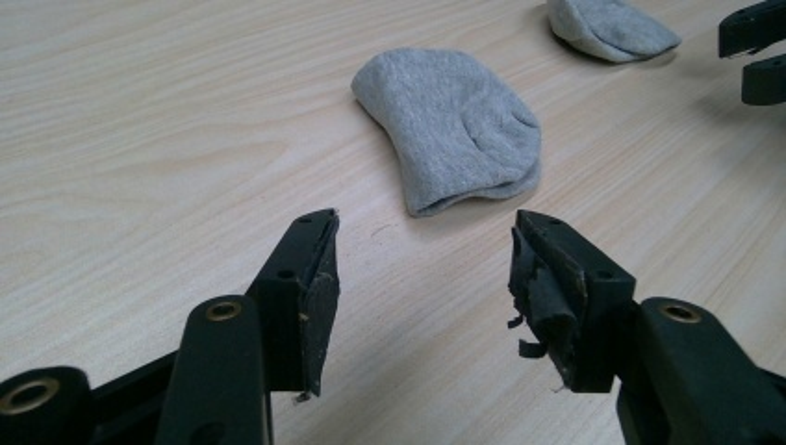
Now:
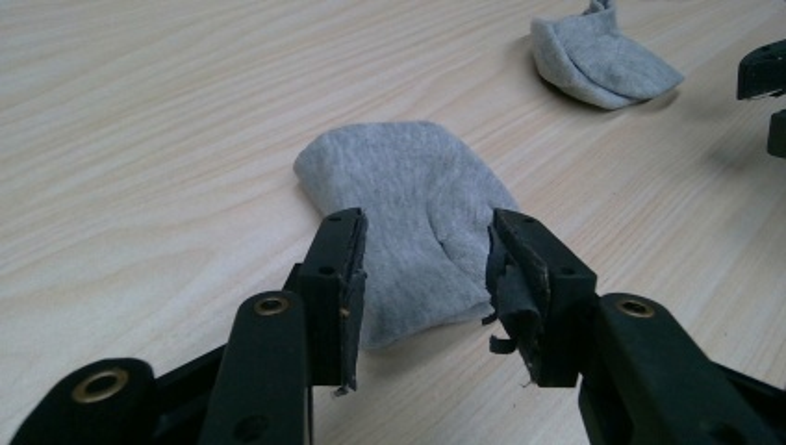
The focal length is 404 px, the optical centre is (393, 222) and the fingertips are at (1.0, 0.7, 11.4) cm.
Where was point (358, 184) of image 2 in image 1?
[408, 90]
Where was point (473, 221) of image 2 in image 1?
[500, 125]
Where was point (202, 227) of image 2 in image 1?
[279, 126]
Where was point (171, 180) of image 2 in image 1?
[252, 93]
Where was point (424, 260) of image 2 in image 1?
[461, 148]
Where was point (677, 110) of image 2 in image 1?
[675, 67]
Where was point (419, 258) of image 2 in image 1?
[457, 146]
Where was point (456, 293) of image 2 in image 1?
[488, 171]
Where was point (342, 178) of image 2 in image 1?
[395, 85]
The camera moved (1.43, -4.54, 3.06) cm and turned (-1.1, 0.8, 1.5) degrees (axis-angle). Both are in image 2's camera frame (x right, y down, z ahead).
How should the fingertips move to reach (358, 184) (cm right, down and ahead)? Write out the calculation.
Same point in image 1: (408, 90)
Lens distortion: small
Corrected for the turn = (408, 90) rotated by (1.1, -0.8, -1.5) degrees = (399, 81)
Disparity in y = 81 − 184 = -103 px
Pixels from centre = 81 − 222 = -141 px
Depth = (focal length × move down − pixels from centre × move ahead) ÷ disparity = (404 × (-4.54) − (-141) × 3.06) ÷ (-103) = (-1834.16 − (-431.46)) ÷ (-103) = -1402.7 ÷ (-103) = 13.6 cm
Right of the camera = (x − centre x) × depth ÷ focal length = (358 − 393) × 13.6 ÷ 404 = -1.2 cm
Down from the camera = (y − centre y) × depth ÷ focal length = (184 − 222) × 13.6 ÷ 404 = -1.3 cm
From the fingertips = (right, down, depth) − fingertips = (-1.2, -1.3, 13.6) − (1.0, 0.7, 11.4) = (-2.2, -2.0, 2.2) cm
Between the fingers? no
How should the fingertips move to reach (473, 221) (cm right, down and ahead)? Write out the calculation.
Same point in image 1: (500, 125)
Lens distortion: small
Corrected for the turn = (500, 125) rotated by (1.1, -0.8, -1.5) degrees = (492, 114)
Disparity in y = 114 − 221 = -107 px
Pixels from centre = 114 − 222 = -108 px
Depth = (focal length × move down − pixels from centre × move ahead) ÷ disparity = (404 × (-4.54) − (-108) × 3.06) ÷ (-107) = (-1834.16 − (-330.48)) ÷ (-107) = -1503.68 ÷ (-107) = 14.1 cm
Right of the camera = (x − centre x) × depth ÷ focal length = (473 − 393) × 14.1 ÷ 404 = 2.8 cm
Down from the camera = (y − centre y) × depth ÷ focal length = (221 − 222) × 14.1 ÷ 404 = 0.0 cm
From the fingertips = (right, down, depth) − fingertips = (2.8, 0.0, 14.1) − (1.0, 0.7, 11.4) = (1.8, -0.7, 2.7) cm
Between the fingers? no
